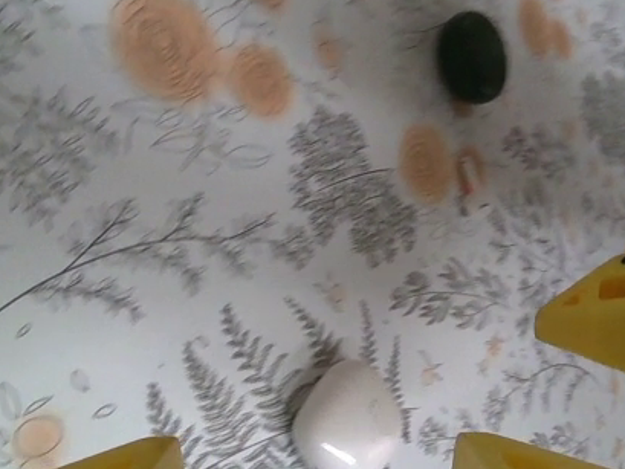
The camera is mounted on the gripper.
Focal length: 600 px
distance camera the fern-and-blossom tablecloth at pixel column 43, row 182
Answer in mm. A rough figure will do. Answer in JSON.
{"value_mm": 170}

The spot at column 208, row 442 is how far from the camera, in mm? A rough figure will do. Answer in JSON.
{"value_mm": 200}

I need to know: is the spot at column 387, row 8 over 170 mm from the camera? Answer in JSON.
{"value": true}

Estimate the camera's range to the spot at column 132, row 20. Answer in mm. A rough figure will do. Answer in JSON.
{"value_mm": 194}

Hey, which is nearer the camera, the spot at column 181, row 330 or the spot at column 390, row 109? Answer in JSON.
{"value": "spot at column 181, row 330"}

